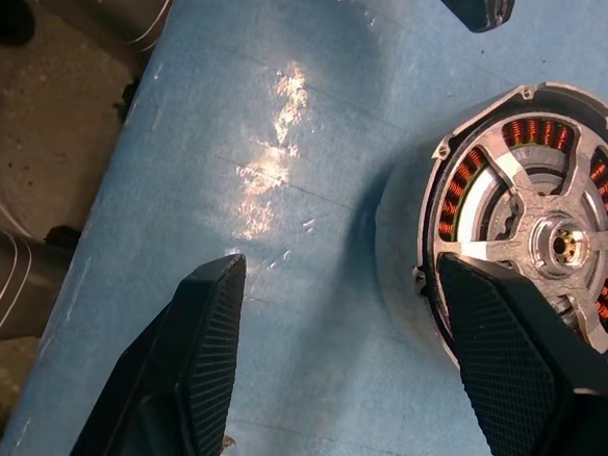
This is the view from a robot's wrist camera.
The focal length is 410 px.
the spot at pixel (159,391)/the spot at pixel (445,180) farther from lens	the spot at pixel (445,180)
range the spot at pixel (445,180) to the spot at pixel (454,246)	0.7 in
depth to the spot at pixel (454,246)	4.6 in
